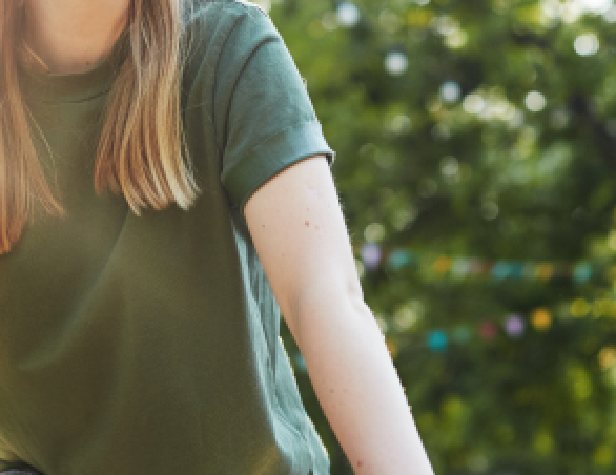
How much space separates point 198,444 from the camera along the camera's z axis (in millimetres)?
2008

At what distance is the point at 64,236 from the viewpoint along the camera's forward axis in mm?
2037

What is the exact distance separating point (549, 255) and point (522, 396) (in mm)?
1166

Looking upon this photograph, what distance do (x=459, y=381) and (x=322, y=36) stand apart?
289 cm

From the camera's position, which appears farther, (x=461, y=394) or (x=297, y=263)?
(x=461, y=394)

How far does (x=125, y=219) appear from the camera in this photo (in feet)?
6.66

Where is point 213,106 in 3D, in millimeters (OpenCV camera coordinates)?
(-129, -179, 2049)

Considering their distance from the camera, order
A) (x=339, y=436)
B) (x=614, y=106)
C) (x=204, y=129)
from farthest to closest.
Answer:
(x=614, y=106) → (x=204, y=129) → (x=339, y=436)

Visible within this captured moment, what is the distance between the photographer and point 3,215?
2021 millimetres

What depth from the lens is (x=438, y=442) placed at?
1572 cm

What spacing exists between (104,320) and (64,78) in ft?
1.26

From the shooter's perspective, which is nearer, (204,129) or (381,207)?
(204,129)

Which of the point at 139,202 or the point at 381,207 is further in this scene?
the point at 381,207

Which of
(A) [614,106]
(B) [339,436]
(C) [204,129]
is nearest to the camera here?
(B) [339,436]

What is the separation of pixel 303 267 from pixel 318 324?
85 mm

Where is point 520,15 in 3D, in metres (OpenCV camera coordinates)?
(1.51, -1.58, 10.73)

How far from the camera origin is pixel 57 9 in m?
2.17

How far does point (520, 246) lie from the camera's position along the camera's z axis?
1127 cm

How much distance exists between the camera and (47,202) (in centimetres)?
205

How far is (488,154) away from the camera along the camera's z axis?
37.6 feet

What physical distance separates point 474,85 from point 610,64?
3.31 ft

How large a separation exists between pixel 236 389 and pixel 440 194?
31.1ft

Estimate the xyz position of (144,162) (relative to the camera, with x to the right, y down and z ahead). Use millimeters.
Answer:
(-218, -99, 1999)
